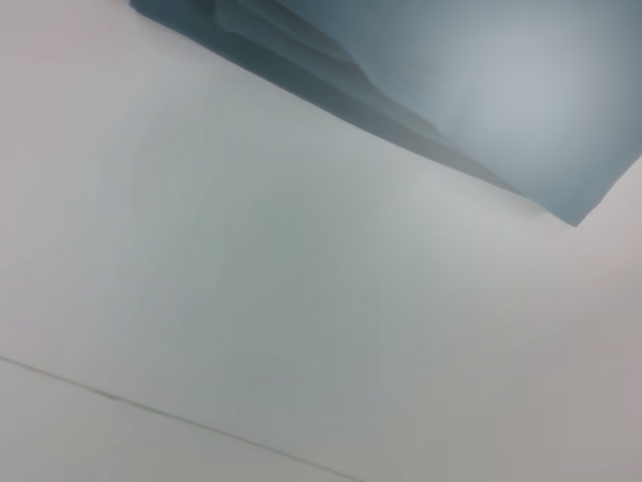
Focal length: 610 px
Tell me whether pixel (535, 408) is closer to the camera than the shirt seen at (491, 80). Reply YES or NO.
NO.
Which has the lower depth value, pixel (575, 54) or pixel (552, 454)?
Closer: pixel (575, 54)
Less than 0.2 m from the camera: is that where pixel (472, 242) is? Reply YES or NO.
NO.
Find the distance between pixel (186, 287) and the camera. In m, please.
I'd say 0.331 m.
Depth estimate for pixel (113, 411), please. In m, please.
That's 0.372 m.
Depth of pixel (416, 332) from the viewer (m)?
Close to 0.376 m.
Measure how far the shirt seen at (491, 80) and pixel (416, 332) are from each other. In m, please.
~0.160 m
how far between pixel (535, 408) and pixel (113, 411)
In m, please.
approx 0.284 m
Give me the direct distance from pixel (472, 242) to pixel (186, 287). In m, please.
0.162 m or so.
